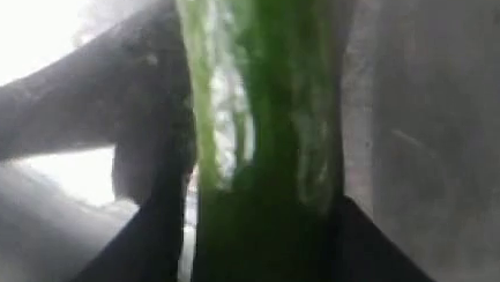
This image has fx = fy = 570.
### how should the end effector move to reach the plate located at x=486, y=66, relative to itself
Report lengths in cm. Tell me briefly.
4.7cm right, 3.6cm up and 0.6cm forward to reach the plate.

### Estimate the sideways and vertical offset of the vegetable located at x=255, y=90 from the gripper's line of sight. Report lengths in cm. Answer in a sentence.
Move 0.1cm right and 3.9cm up to align with the vegetable.

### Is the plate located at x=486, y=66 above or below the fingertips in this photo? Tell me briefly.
In the photo, the plate located at x=486, y=66 is above the fingertips.

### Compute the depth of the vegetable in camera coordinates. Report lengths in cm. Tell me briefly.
9.1cm or so.

